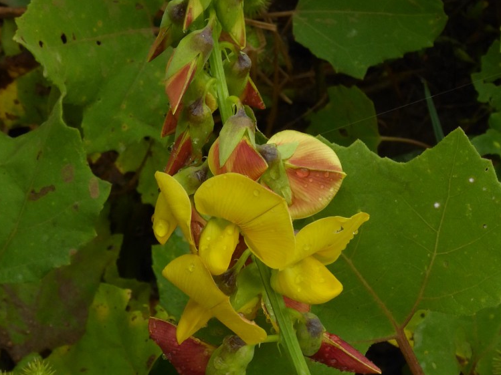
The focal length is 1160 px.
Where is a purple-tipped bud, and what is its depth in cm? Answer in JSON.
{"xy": [232, 9], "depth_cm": 27.9}
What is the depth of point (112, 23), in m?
0.40
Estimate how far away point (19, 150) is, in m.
0.36
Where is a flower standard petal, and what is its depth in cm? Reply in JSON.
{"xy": [206, 301], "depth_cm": 26.2}
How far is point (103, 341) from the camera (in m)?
0.38
